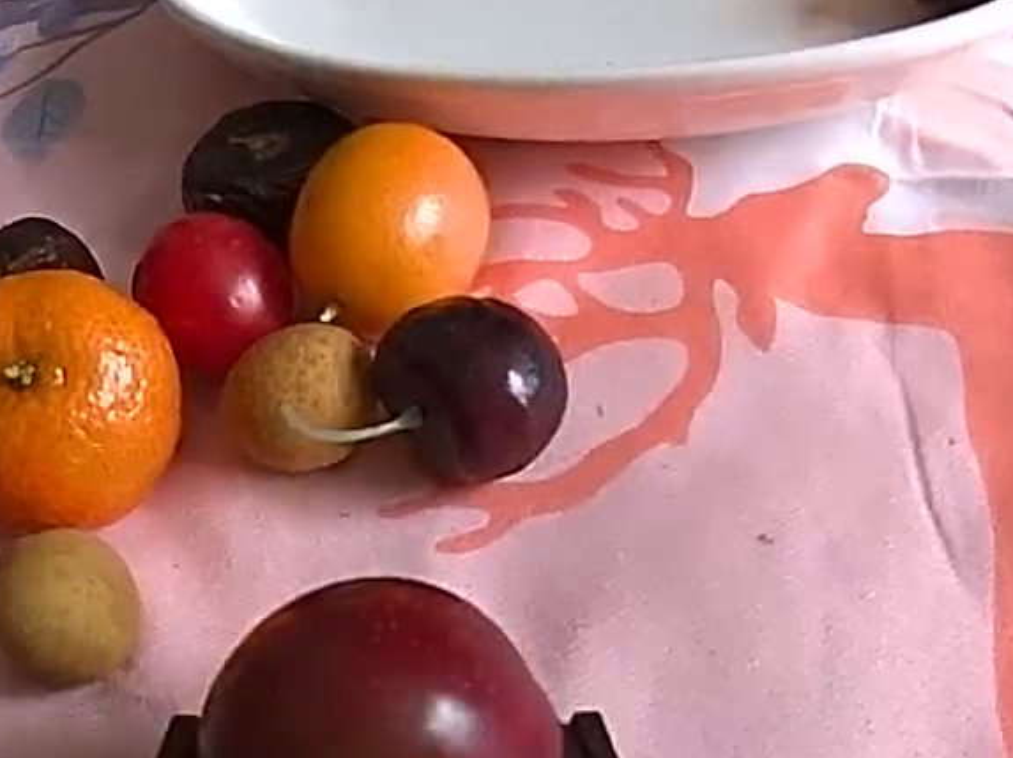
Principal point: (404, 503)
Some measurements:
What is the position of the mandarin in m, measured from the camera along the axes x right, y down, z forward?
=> -0.053, -0.012, 0.164
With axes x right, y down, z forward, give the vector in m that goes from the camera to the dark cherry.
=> 0.011, -0.013, 0.162
